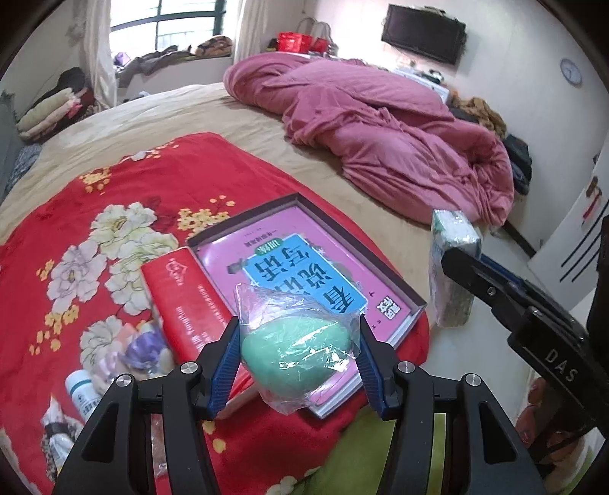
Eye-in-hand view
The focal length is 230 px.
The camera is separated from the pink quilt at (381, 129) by 48 centimeters.
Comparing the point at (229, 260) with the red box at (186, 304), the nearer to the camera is the red box at (186, 304).
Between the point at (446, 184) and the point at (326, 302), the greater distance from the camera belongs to the point at (446, 184).
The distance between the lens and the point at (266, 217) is 41 centimeters.
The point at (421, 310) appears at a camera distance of 30 centimeters.
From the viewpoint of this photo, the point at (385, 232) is 45 centimeters away.
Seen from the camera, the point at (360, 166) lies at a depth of 49 centimeters.
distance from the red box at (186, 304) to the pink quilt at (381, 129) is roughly 55 centimeters
